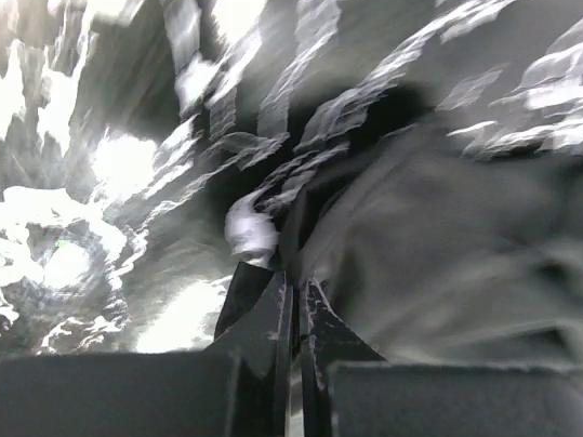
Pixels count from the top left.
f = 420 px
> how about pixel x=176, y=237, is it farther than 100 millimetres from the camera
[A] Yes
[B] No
[A]
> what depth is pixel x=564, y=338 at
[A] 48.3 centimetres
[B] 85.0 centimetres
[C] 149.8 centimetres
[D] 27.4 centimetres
[D]
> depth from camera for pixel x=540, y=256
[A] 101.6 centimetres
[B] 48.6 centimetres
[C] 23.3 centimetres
[C]
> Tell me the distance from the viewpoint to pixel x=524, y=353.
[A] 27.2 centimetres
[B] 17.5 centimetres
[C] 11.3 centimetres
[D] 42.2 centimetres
[A]
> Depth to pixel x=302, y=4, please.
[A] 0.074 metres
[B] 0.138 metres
[B]
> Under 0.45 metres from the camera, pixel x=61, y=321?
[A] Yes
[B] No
[A]
